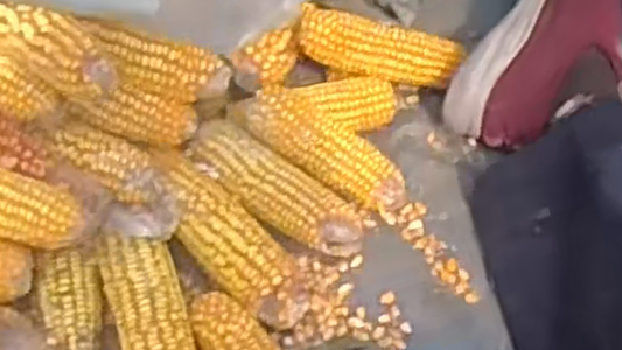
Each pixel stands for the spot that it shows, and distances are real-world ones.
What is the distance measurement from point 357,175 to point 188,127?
135mm

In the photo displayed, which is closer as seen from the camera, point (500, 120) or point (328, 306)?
point (328, 306)

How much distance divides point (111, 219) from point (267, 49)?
19.0 centimetres

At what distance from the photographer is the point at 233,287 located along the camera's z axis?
621 mm

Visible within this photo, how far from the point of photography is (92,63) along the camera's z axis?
1.928 feet

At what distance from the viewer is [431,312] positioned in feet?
2.076

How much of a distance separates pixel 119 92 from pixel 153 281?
14.7cm

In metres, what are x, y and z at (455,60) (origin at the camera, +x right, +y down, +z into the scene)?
(0.122, -0.097, 0.727)

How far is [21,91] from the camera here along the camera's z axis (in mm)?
630

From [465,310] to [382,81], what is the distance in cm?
20.4

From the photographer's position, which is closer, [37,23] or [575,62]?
[37,23]

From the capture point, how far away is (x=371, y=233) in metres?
0.677

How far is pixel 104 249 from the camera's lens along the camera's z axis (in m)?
0.646

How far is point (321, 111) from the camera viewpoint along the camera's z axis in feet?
2.212

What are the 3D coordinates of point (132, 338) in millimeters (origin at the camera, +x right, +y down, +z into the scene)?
(-117, 108, 581)

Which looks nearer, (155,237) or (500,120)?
(155,237)

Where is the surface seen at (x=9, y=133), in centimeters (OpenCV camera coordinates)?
(-21.1, -2.9, 62.9)

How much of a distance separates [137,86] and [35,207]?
12.2cm

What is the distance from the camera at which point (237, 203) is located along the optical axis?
0.667 metres

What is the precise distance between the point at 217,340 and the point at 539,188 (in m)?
0.258

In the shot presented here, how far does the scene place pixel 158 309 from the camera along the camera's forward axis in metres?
0.590
